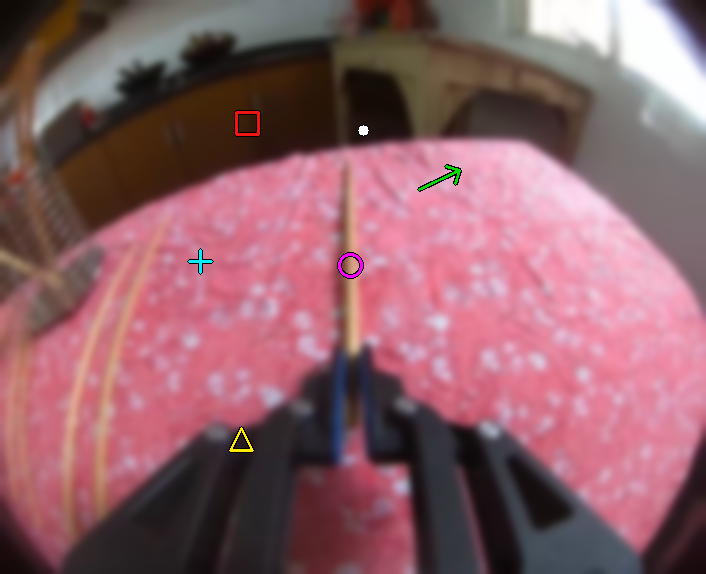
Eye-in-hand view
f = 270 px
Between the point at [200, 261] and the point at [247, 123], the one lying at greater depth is the point at [247, 123].
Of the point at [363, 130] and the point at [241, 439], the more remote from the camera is the point at [363, 130].
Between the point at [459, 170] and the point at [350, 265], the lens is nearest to the point at [350, 265].
